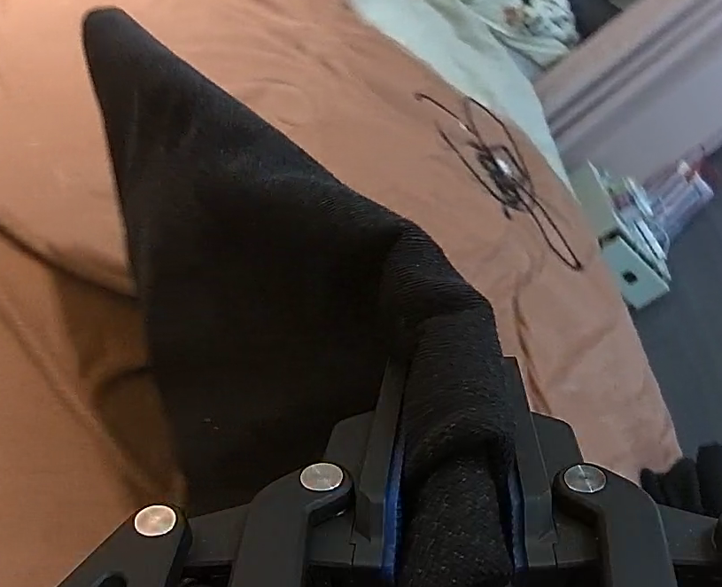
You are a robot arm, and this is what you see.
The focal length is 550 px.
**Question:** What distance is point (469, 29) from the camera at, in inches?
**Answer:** roughly 48.4 in

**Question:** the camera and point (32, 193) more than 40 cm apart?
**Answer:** no

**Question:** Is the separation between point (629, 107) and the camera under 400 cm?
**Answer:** yes

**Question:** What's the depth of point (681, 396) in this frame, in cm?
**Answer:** roughly 150.7 cm

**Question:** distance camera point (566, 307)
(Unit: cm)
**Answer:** roughly 76.7 cm

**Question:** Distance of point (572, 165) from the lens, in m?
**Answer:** roughly 1.717 m

